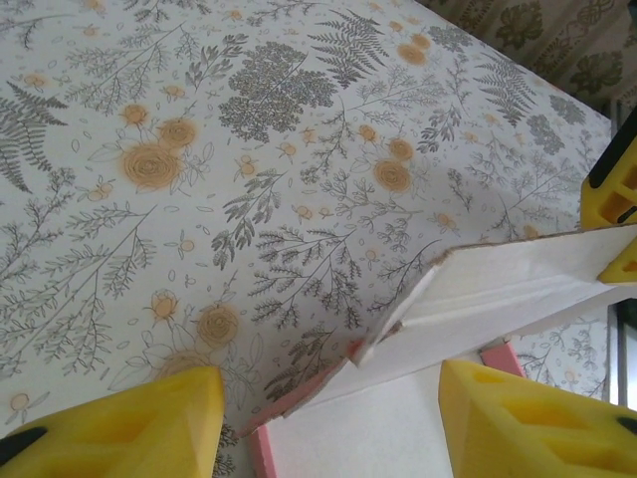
What's the depth to the spot at pixel (128, 326), in meters? Along the camera's viewing axis, the spot at pixel (128, 326) is 0.250 meters out.
How far do you reckon the spot at pixel (606, 28) is from the spot at pixel (127, 152), in meters? The spot at pixel (606, 28) and the spot at pixel (127, 152) are 0.653 meters apart.
So is the spot at pixel (162, 77) further from the camera than 0.18 meters, would you say? yes
How far apart, point to point, are the spot at pixel (128, 326) and the spot at pixel (162, 77), in meters? The actual distance between the spot at pixel (128, 326) and the spot at pixel (162, 77) is close to 0.236 meters.
Can you measure the spot at pixel (178, 313) to the spot at pixel (336, 425), in meters? Between the spot at pixel (178, 313) and the spot at pixel (336, 425), the distance is 0.128 meters.
is the spot at pixel (606, 28) more distant from the lens than the spot at pixel (336, 425) yes
Determine the additional camera distance of the spot at pixel (127, 152) over the spot at pixel (322, 437). Report lengths in meters. Along the optical axis, the spot at pixel (127, 152) is offset behind the spot at pixel (322, 437) by 0.074 meters.
Depth to the spot at pixel (178, 313), please. Report lengths in meters. The scene depth at the spot at pixel (178, 313) is 0.263 meters.
